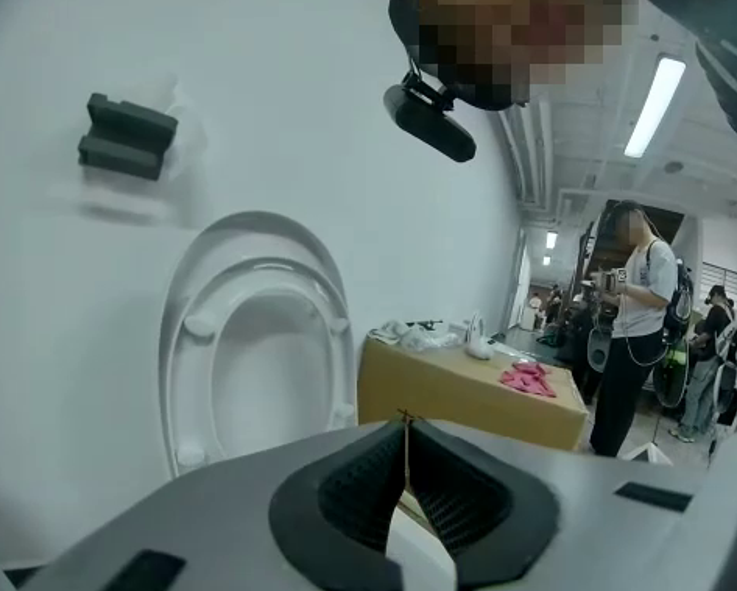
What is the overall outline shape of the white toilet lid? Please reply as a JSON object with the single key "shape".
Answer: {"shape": "oval"}
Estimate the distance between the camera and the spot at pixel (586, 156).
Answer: ~1.88 metres
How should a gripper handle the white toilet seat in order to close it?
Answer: The gripper should hold the seat near its upper rim and guide it down slowly about its hinge, so that it does not slam.
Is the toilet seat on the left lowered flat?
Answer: No, the toilet seat is standing upright.
